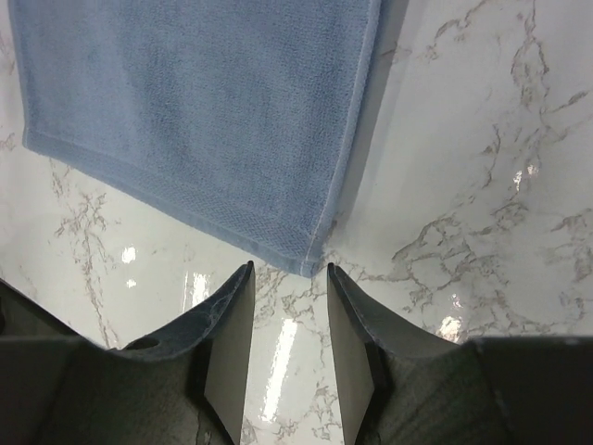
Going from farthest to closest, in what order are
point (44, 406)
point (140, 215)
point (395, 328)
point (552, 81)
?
point (140, 215), point (552, 81), point (395, 328), point (44, 406)

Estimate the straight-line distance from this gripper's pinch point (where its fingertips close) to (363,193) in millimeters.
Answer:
53

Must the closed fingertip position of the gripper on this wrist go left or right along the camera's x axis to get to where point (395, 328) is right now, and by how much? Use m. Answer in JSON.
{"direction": "right", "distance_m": 0.025}

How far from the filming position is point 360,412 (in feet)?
0.245

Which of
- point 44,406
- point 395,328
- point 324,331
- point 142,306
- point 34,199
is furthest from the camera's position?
point 34,199

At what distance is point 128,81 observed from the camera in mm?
218

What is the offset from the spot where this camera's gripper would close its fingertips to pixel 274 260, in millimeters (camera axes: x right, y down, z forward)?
(-9, -1, 48)

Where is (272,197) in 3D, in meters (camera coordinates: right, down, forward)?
(-0.012, -0.014, 0.193)

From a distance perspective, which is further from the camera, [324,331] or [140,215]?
[140,215]

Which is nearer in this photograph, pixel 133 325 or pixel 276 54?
pixel 276 54

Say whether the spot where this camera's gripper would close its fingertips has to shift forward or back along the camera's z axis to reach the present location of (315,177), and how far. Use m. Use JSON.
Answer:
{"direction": "forward", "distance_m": 0.030}

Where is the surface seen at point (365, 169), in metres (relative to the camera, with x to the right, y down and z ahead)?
(0.033, -0.025, 0.167)

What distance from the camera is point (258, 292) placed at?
0.711 feet

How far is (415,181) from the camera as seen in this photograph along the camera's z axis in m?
0.158

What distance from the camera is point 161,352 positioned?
65mm

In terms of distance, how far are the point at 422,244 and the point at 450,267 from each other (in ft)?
0.051

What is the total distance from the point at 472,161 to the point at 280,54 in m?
0.099

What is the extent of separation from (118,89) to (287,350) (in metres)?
0.192

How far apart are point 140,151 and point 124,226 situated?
0.207 ft

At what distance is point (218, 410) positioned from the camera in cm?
7.7

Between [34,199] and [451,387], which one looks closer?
[451,387]

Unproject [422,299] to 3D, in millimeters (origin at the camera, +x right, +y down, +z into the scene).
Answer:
(61, 36, 171)

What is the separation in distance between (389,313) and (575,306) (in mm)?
100

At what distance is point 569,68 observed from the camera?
124mm

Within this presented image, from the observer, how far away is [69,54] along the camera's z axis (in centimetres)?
23.6

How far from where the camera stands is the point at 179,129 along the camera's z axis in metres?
0.209

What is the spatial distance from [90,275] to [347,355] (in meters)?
0.271
